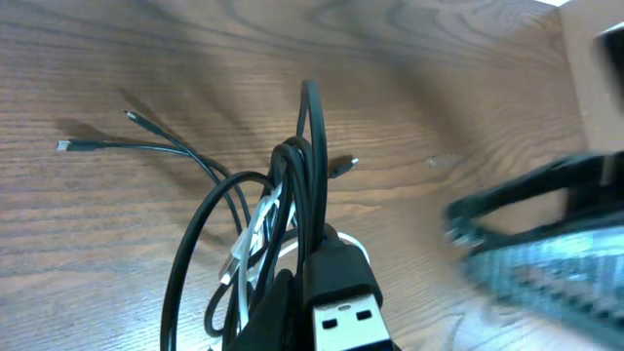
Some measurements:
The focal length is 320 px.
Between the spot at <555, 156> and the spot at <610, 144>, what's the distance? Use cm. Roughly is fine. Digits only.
17
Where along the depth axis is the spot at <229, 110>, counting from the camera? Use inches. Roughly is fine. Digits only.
13
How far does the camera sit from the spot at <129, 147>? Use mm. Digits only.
270
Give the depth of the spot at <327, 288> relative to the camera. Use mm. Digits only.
75
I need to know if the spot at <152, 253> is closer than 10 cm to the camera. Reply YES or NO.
NO
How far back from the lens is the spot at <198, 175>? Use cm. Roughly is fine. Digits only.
30
